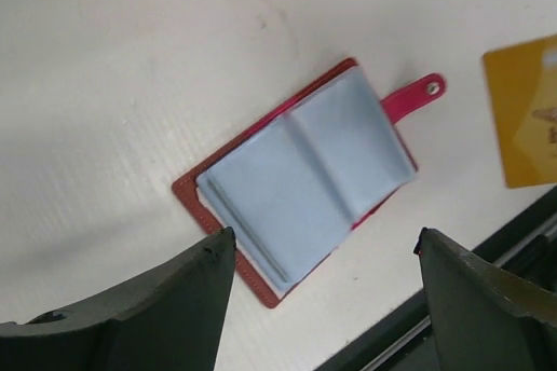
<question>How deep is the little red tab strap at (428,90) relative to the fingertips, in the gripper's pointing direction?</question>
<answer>Around 18.6 cm to go.</answer>
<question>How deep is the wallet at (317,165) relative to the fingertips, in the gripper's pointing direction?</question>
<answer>Around 11.5 cm to go.</answer>
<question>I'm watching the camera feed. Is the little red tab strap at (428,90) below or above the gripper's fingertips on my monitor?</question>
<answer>The little red tab strap at (428,90) appears above the gripper's fingertips in the photo.</answer>
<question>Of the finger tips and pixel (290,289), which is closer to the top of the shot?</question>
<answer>The finger tips are nearer the top of the shot than pixel (290,289).</answer>
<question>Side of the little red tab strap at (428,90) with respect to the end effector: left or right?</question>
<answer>Easy: right.</answer>
